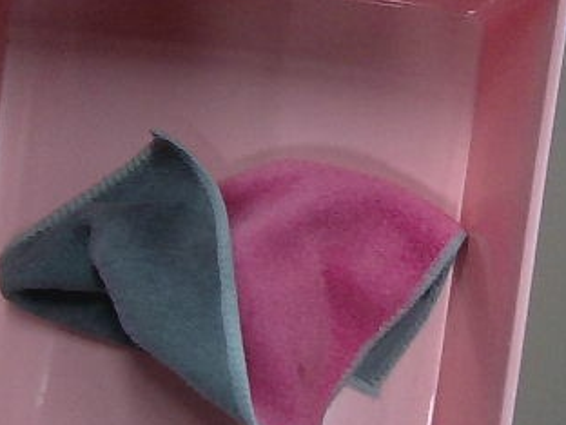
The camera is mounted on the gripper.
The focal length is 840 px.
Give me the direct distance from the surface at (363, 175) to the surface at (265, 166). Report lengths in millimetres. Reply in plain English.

Going straight from the surface at (363, 175) to the surface at (265, 166) covers 46 mm.

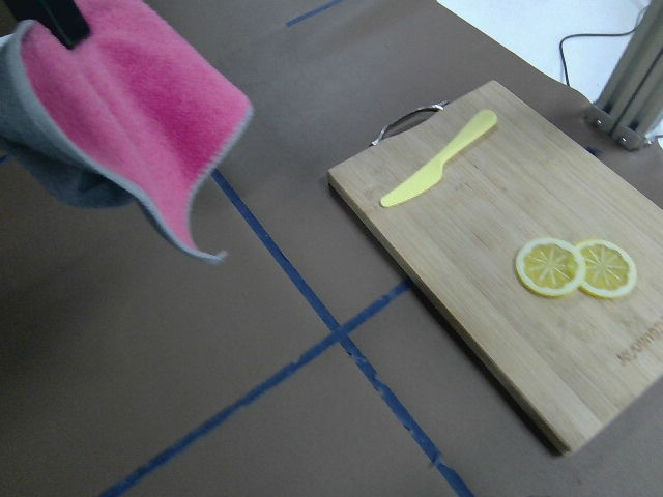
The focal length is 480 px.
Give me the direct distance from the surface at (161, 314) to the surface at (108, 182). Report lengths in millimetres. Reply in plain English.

Going straight from the surface at (161, 314) to the surface at (108, 182) covers 206 mm.

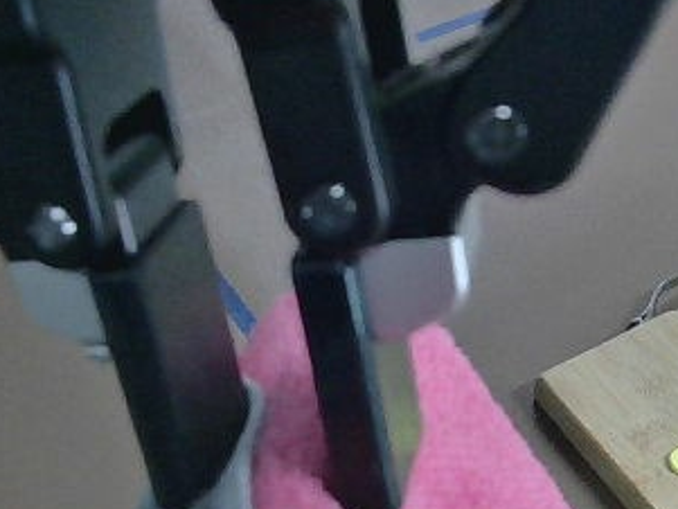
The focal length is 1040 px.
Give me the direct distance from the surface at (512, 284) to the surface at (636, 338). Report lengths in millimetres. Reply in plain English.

Going straight from the surface at (512, 284) to the surface at (636, 338) covers 70 mm.

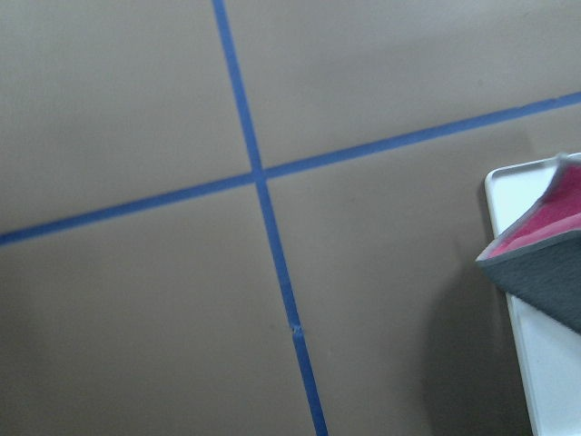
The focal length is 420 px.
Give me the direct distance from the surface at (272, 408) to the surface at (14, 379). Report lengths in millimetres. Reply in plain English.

Going straight from the surface at (272, 408) to the surface at (14, 379) covers 218 mm.

